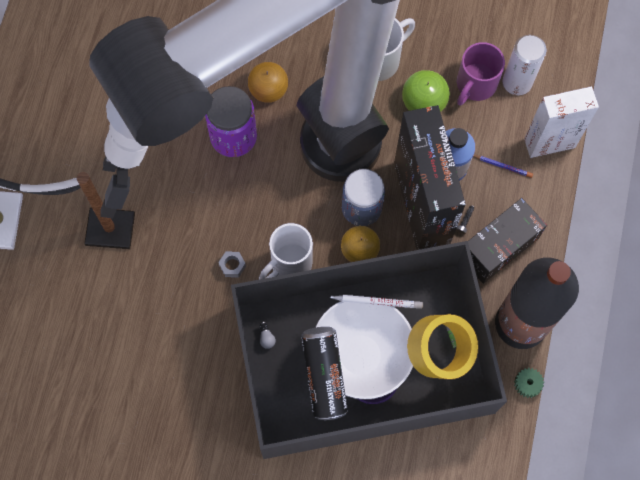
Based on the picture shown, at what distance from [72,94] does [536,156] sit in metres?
0.817

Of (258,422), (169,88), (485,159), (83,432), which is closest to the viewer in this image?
(169,88)

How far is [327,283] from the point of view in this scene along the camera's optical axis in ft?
6.198

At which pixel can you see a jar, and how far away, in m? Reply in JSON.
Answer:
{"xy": [363, 197], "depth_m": 1.865}

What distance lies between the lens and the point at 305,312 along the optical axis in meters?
1.914

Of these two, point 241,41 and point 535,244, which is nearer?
point 241,41

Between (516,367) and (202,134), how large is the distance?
666 millimetres

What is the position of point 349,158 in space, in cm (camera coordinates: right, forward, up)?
(4.9, 190.4, 13.4)

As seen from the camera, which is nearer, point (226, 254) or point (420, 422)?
point (420, 422)

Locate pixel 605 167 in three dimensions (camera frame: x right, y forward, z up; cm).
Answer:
(70.5, 285.8, 17.9)

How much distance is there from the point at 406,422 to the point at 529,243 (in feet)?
1.257

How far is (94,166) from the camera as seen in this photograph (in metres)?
1.992

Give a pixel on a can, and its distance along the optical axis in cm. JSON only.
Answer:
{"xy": [524, 64], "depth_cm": 192.0}

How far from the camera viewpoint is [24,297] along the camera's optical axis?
192.1 cm

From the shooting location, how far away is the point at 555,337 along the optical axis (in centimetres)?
272.8

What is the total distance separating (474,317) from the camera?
186.3 centimetres

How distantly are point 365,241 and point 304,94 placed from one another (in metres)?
0.258

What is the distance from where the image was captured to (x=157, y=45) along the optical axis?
1370 mm

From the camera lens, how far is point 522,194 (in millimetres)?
1982
